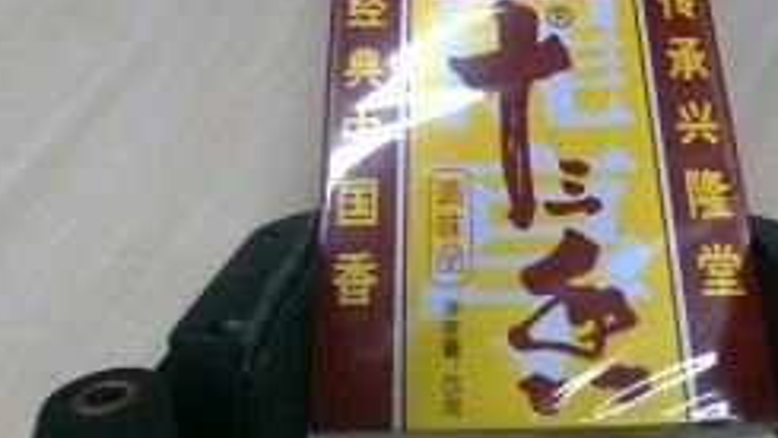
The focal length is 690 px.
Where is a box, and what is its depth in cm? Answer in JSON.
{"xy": [535, 157], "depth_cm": 8.6}
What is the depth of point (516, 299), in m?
0.079
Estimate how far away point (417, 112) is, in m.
0.088
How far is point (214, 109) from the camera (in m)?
0.144
